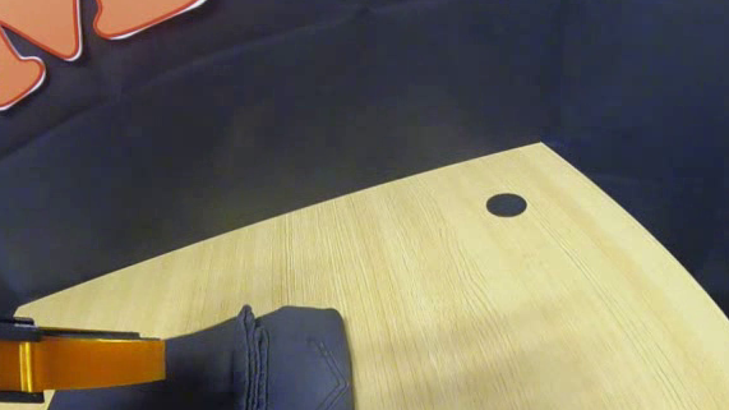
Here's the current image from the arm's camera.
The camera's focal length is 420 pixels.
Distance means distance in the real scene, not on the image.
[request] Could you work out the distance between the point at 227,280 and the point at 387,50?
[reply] 39.1 centimeters
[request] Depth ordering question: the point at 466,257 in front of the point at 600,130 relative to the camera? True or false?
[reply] true
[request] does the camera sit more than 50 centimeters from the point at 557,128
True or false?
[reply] true
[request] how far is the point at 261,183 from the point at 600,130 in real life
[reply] 56.8 centimeters
